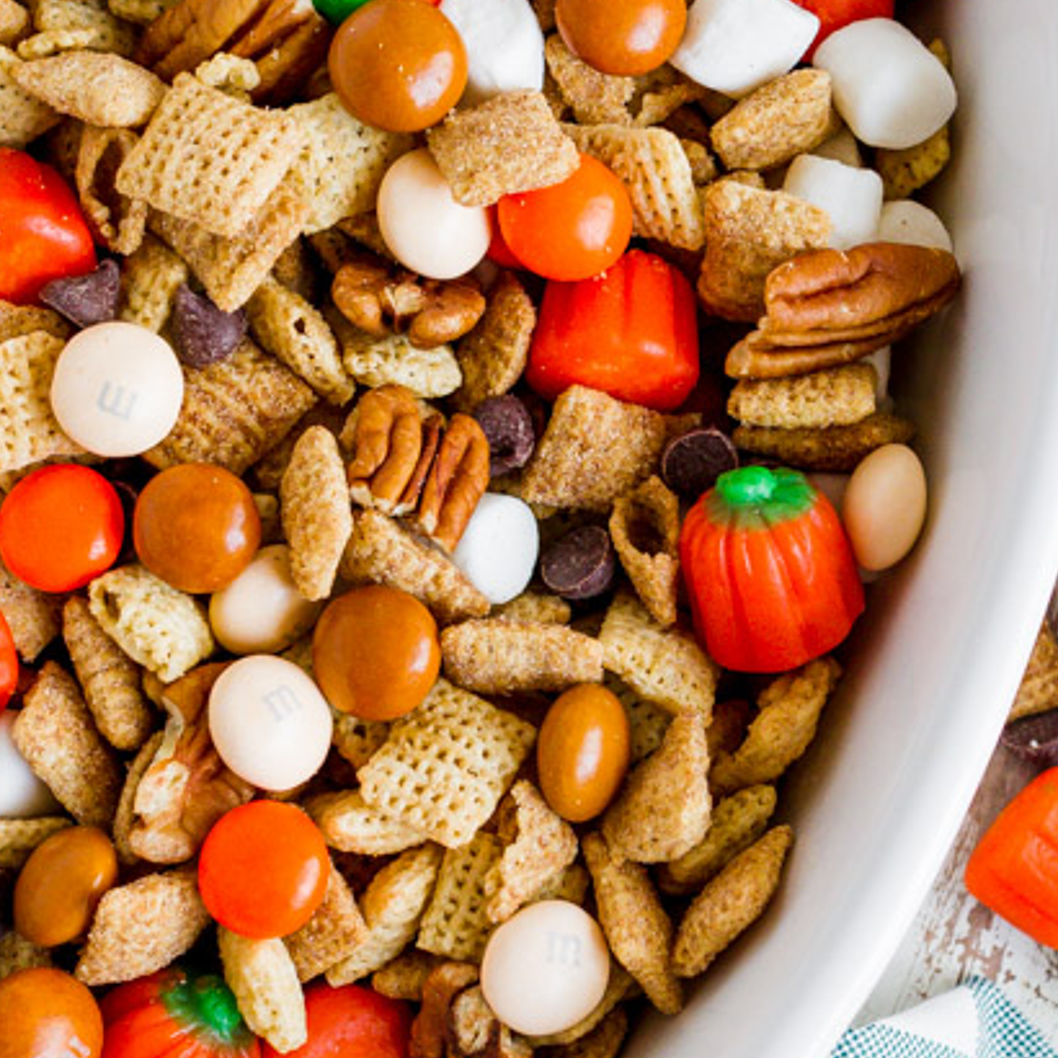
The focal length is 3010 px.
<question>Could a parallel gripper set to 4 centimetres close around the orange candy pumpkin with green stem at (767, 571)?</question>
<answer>Yes.</answer>
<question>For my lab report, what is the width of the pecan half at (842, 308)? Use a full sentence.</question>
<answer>The width across the pecan half at (842, 308) works out to 1.2 centimetres.</answer>
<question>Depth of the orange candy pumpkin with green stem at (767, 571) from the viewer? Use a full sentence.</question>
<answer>Measured from the camera, the orange candy pumpkin with green stem at (767, 571) is 31.9 centimetres away.</answer>
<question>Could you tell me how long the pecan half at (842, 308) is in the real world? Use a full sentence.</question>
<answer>At full length, the pecan half at (842, 308) measures close to 2.7 centimetres.</answer>
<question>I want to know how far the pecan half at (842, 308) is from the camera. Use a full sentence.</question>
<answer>The depth at the pecan half at (842, 308) is 32.2 centimetres.</answer>
